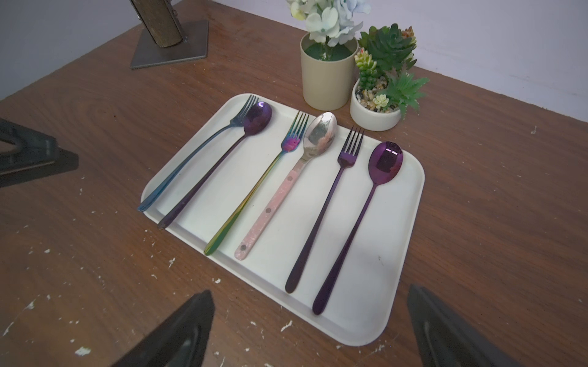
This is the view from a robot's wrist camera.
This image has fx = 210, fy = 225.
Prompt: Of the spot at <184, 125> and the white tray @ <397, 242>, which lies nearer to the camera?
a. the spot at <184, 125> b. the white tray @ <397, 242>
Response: b.

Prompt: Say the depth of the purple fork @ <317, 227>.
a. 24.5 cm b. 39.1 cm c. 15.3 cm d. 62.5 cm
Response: a.

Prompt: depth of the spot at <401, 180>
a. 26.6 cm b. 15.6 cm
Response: a.

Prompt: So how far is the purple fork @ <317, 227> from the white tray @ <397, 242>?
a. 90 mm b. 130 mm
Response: a.

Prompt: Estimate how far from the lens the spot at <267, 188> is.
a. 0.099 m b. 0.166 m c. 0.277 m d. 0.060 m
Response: c.

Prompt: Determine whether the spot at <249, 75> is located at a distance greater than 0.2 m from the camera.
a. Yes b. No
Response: a.

